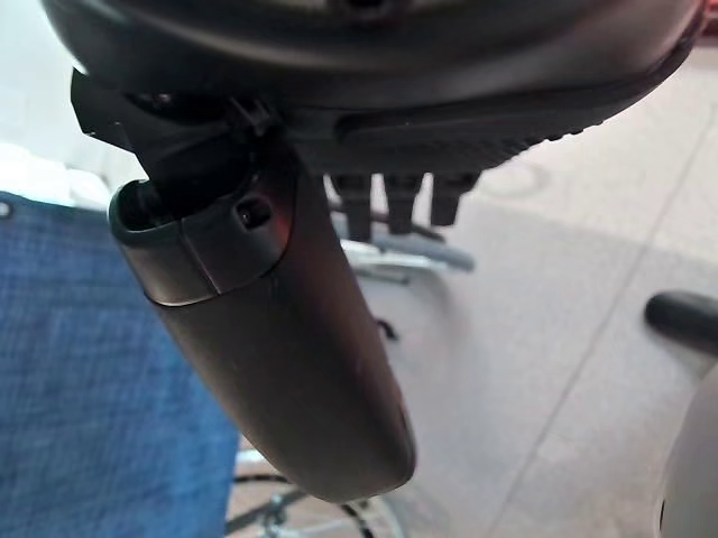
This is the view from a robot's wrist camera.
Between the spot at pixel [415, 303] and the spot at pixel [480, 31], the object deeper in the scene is the spot at pixel [415, 303].
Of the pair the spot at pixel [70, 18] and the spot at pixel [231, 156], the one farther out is the spot at pixel [231, 156].
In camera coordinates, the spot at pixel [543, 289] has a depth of 57.7 centimeters.
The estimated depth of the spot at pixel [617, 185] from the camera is 55.5 centimeters.
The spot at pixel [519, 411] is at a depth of 55.2 centimeters.
